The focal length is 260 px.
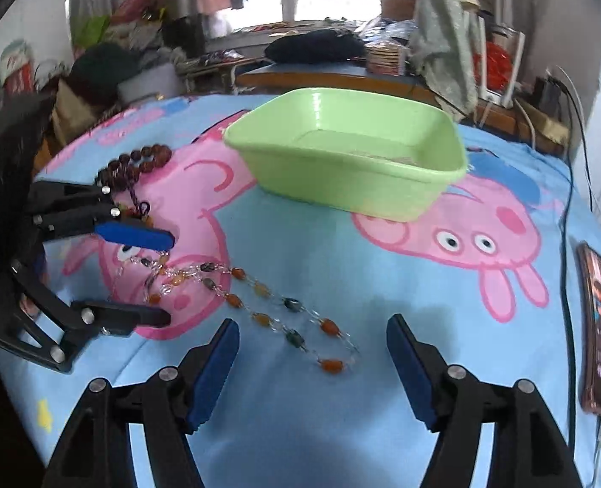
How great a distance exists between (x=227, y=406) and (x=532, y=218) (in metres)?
0.279

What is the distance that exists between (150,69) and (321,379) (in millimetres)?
2028

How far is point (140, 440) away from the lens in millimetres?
84

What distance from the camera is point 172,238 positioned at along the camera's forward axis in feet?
0.550

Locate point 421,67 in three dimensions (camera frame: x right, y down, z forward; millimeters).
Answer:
(218, -332, 362)

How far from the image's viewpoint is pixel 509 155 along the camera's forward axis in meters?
0.267

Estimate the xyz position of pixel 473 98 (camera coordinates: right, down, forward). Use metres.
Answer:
(0.259, -0.228, 0.288)

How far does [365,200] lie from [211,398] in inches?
5.57

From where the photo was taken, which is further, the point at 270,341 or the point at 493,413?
the point at 270,341

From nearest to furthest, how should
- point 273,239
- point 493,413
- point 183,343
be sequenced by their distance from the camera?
point 493,413 → point 183,343 → point 273,239

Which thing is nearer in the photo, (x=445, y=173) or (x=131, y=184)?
(x=445, y=173)

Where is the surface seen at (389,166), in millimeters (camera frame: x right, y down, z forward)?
(46, -41, 128)

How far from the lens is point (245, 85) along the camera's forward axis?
0.490 metres

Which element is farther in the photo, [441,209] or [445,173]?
[441,209]

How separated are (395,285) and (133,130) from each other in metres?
0.517

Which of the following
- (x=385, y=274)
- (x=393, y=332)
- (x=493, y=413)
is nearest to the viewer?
(x=493, y=413)

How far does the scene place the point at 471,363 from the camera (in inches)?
3.99

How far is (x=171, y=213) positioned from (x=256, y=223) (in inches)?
3.12

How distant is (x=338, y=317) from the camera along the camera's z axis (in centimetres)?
12.8

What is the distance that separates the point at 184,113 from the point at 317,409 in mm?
501

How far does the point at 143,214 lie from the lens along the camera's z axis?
0.199m

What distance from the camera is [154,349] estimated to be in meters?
0.120

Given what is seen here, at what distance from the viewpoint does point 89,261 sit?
0.169 meters
